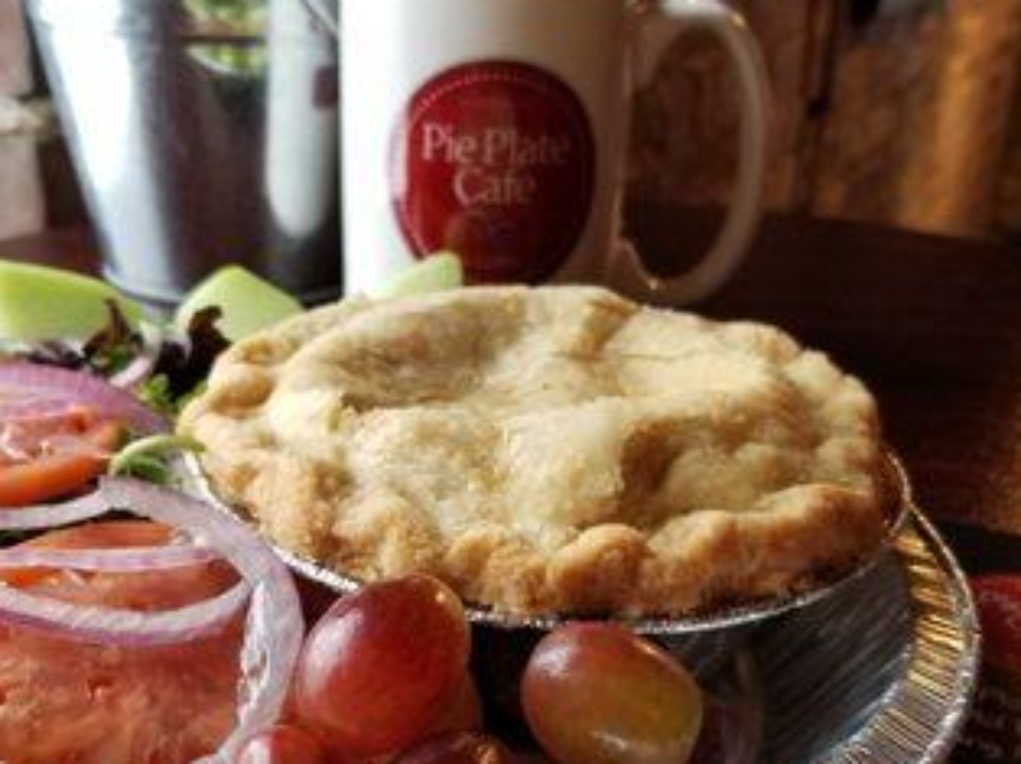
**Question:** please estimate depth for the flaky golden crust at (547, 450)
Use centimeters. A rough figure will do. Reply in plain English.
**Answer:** The distance from the camera to the flaky golden crust at (547, 450) comes out to 42 cm.

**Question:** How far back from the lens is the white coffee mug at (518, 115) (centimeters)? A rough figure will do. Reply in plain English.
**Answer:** As far as I can tell, the white coffee mug at (518, 115) is 53 cm from the camera.

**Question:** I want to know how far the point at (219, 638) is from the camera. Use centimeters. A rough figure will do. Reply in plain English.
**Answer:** The distance from the camera to the point at (219, 638) comes out to 39 cm.

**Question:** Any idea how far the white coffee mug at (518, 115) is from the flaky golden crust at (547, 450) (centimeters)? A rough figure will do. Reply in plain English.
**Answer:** A straight line from the white coffee mug at (518, 115) to the flaky golden crust at (547, 450) would be 14 cm long.

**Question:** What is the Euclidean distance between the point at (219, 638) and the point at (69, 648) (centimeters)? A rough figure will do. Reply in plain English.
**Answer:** The vector from the point at (219, 638) to the point at (69, 648) has a length of 3 cm.

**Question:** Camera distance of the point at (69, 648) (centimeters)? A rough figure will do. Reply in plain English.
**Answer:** The point at (69, 648) sits 39 cm from the camera.

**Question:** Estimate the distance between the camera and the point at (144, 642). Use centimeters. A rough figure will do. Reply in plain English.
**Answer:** In this image, the depth of the point at (144, 642) is roughly 39 cm.

